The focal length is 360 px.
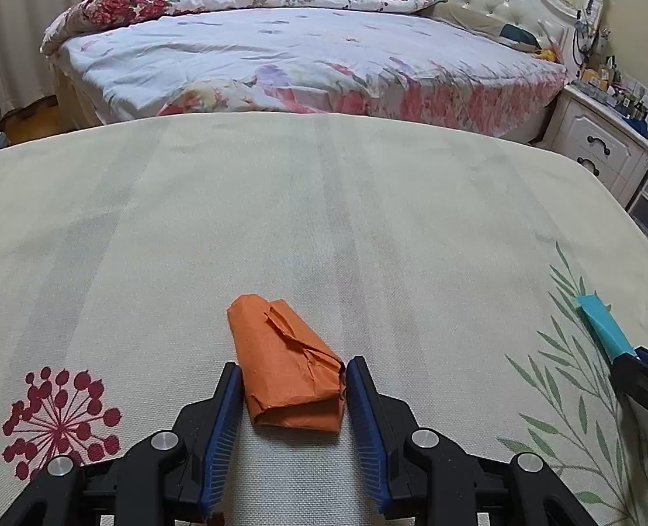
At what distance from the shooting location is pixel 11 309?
12.4 cm

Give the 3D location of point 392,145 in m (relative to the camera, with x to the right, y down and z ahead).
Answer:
(0.052, -0.089, 0.257)

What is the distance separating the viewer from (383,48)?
0.60m

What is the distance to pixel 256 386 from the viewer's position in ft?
0.35

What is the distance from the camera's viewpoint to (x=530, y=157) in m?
0.29

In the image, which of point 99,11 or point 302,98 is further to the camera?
point 99,11

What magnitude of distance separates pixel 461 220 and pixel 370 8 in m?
1.44

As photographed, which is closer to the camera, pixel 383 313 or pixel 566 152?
pixel 383 313

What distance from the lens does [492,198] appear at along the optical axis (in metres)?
0.23

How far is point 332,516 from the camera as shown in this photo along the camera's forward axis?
3.67 inches

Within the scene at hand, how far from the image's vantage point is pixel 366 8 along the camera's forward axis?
1.20 m

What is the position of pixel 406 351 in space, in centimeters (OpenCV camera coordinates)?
(3.4, 3.6, 14.0)

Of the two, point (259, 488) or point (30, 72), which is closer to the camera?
point (259, 488)

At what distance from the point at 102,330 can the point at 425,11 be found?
1935 mm

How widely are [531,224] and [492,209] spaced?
31 millimetres

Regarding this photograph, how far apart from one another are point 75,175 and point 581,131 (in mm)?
1744

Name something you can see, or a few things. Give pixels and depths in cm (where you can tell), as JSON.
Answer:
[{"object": "teal strip", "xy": [605, 323]}, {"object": "crumpled orange paper", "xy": [285, 368], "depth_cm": 11.0}, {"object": "floral tabletop", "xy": [171, 218], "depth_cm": 17.8}]

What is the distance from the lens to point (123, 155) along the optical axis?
0.22m
